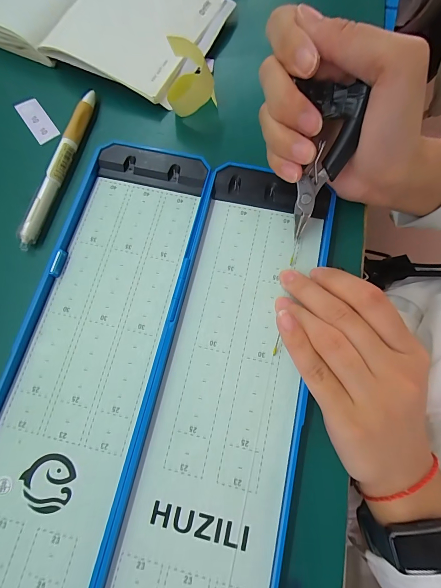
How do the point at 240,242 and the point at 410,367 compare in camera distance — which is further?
the point at 240,242

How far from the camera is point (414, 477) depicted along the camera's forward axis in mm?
167

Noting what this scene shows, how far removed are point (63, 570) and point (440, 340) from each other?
0.292 meters

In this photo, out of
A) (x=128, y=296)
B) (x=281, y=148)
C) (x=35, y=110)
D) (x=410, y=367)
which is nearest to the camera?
(x=410, y=367)

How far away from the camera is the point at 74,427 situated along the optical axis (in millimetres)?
168

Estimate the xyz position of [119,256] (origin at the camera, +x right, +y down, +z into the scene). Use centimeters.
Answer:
(-7.0, -2.6, 19.7)

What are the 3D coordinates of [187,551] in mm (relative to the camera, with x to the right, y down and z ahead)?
(-17, 135, 150)

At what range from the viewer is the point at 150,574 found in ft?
0.480

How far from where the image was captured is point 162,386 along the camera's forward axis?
0.172 m

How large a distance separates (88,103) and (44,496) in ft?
0.900

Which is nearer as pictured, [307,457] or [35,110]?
[307,457]

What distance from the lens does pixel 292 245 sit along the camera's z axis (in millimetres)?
196

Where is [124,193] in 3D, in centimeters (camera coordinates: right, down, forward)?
(-7.1, -7.4, 21.1)

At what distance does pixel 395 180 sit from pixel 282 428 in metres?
0.161

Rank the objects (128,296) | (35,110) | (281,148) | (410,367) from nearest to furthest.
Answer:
(410,367) < (281,148) < (128,296) < (35,110)

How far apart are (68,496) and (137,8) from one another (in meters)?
0.371

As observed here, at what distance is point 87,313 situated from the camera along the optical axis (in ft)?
0.612

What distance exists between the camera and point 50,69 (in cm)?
25.5

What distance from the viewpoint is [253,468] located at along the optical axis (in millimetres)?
159

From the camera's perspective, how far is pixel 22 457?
0.163m

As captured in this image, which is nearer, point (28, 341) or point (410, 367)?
point (410, 367)

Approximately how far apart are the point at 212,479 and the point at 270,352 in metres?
0.078

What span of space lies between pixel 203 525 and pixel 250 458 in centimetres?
4.1
